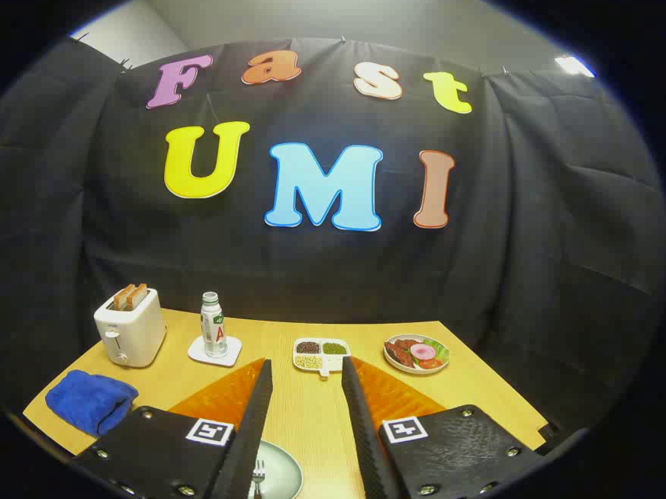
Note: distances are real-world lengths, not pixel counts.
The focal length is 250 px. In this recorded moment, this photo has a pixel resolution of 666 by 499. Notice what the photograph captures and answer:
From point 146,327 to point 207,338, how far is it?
0.151 m

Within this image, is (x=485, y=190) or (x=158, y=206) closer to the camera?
(x=158, y=206)

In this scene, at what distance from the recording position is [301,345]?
0.624 m

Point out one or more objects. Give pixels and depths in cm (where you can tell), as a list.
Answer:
- blue cloth (90,399)
- pale green plate (281,474)
- wooden table (311,413): 38.6 cm
- bottle (212,326): 46.2 cm
- white toaster (130,331): 34.2 cm

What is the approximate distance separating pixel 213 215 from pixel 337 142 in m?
0.466

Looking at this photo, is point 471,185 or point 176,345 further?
point 471,185

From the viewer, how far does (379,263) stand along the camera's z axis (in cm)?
78.6

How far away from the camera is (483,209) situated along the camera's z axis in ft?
2.592

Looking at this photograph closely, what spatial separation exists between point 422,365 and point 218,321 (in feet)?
1.720

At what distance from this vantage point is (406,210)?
0.774 metres

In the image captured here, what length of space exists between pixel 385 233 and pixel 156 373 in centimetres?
78.6

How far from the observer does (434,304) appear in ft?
2.792

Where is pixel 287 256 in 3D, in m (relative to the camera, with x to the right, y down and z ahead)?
(-0.134, 0.023, 0.730)

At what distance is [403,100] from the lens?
72.6 centimetres

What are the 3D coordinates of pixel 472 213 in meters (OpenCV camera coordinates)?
(0.524, -0.156, 0.803)

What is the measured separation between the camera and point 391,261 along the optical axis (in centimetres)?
79.2

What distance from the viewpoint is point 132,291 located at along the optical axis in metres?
0.418

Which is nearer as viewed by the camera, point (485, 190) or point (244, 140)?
point (244, 140)
